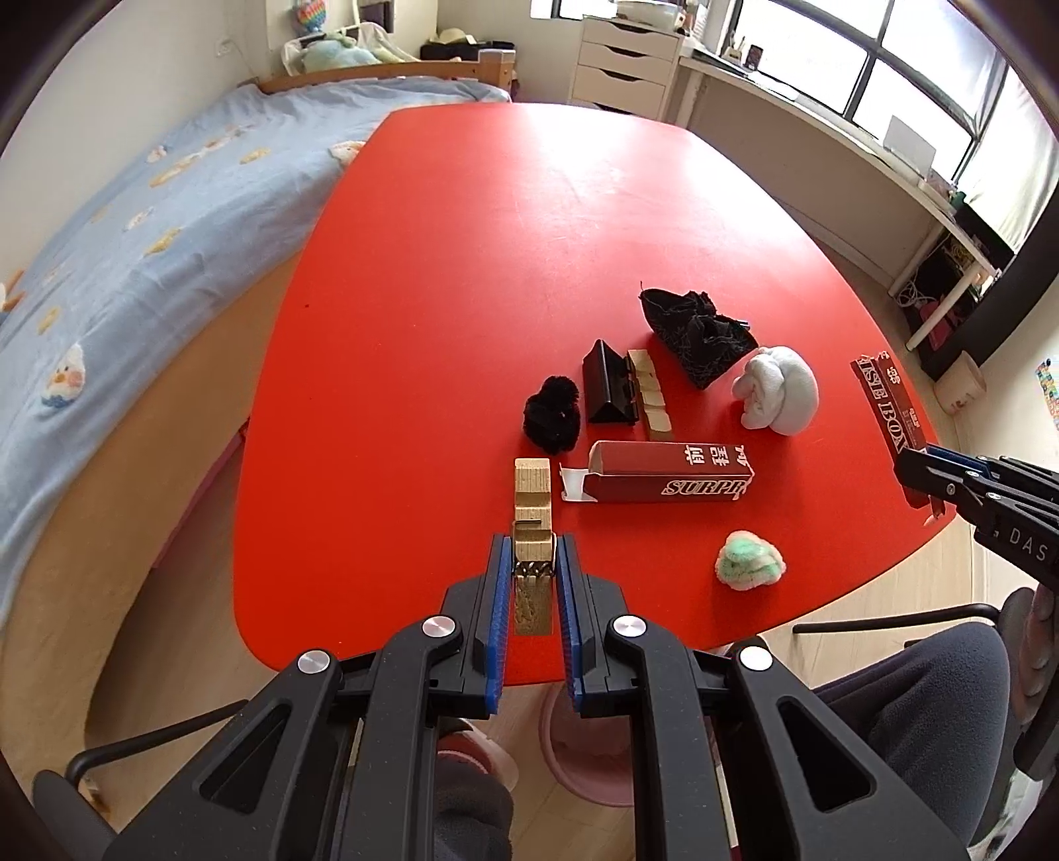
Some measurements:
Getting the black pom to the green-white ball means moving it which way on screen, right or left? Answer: right
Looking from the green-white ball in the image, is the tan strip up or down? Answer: up
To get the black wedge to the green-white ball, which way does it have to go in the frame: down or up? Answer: down
